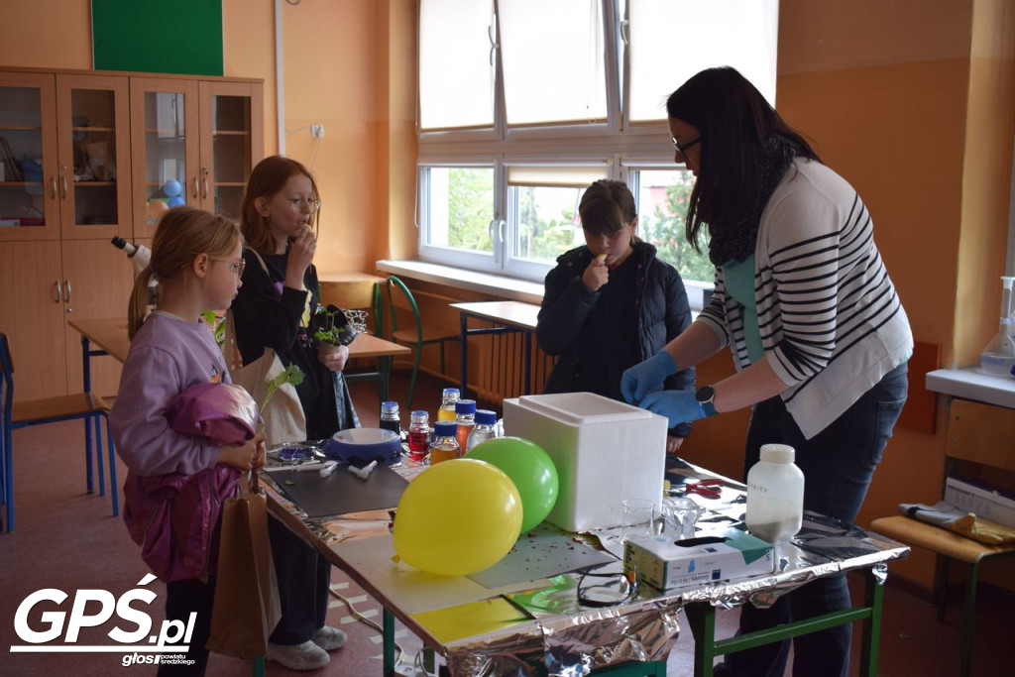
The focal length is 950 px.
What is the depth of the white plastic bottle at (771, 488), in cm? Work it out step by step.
Endpoints: (777, 443), (773, 544)
True size ≈ 16.1 cm
Apparent size = sqrt((777 - 773)^2 + (544 - 443)^2) = 101 px
Depth = focal length * true size / apparent size = 950 * 16.1 / 101 = 151.4 cm
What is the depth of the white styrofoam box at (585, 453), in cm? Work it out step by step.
Endpoints: (504, 431), (667, 431)
True size ≈ 27.5 cm
Apparent size = 667 - 504 = 163 px
Depth = focal length * true size / apparent size = 950 * 27.5 / 163 = 160.3 cm
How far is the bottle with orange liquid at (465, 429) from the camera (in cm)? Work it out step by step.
Endpoints: (462, 399), (462, 454)
True size ≈ 11.5 cm
Apparent size = 454 - 399 = 55 px
Depth = focal length * true size / apparent size = 950 * 11.5 / 55 = 198.6 cm
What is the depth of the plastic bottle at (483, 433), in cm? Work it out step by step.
Endpoints: (477, 410), (472, 449)
True size ≈ 7.9 cm
Apparent size = sqrt((477 - 472)^2 + (449 - 410)^2) = 39 px
Depth = focal length * true size / apparent size = 950 * 7.9 / 39 = 192.4 cm
